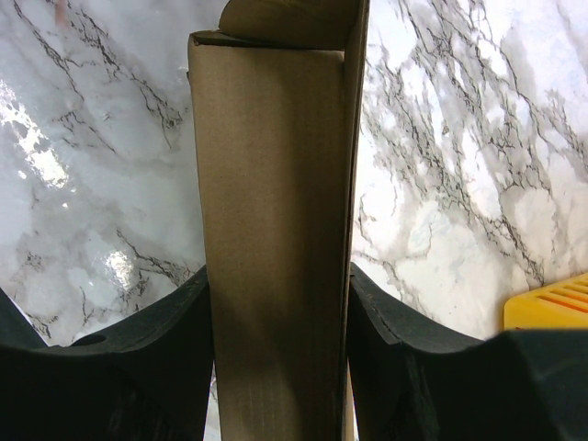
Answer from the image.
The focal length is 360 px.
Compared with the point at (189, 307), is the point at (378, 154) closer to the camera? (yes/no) no
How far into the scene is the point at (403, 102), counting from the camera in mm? 234 mm
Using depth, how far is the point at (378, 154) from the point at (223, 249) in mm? 149 mm
